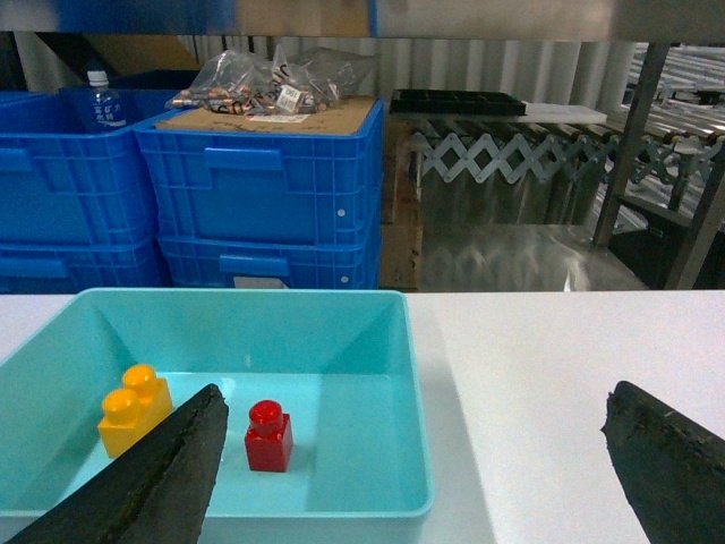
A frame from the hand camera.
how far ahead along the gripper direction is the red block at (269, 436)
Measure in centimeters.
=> 17.0 centimeters
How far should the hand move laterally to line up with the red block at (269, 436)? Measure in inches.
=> Left: 3.5 inches
